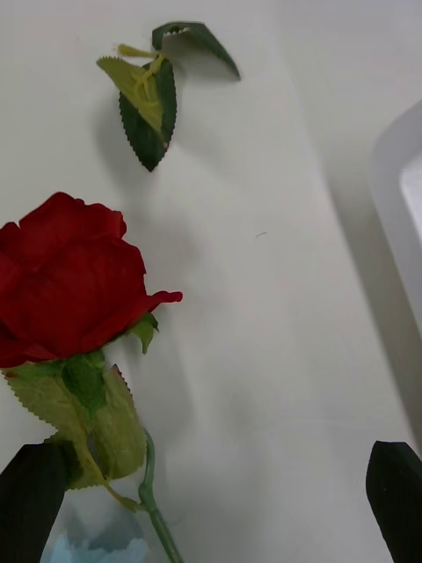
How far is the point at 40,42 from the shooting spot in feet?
0.618

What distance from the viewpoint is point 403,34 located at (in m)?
0.198

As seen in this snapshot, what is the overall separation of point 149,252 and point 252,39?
0.134 metres

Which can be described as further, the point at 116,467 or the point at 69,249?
the point at 116,467

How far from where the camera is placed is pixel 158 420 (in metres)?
0.183

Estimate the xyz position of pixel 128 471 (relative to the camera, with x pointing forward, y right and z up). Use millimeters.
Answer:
(160, -36, -88)

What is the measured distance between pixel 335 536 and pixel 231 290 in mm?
144

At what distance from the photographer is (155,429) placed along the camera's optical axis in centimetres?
18.3

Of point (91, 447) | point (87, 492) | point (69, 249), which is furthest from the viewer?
point (87, 492)

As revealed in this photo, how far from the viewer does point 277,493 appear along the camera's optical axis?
184 mm

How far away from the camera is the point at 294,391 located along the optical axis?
7.35 inches

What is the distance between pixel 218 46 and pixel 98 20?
7.0 cm

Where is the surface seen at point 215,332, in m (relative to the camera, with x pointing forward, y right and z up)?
(0.186, 0.005, -0.027)

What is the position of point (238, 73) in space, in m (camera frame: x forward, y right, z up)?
(0.189, 0.018, 0.116)

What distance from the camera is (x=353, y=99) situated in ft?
0.639

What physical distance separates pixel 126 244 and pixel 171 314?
2.38 inches

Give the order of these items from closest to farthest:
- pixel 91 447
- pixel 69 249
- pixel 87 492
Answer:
pixel 69 249, pixel 91 447, pixel 87 492

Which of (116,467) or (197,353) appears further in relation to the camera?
(197,353)

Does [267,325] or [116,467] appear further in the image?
[267,325]

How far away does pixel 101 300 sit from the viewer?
0.441 feet

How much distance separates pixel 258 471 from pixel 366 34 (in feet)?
0.830

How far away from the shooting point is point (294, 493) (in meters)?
0.184
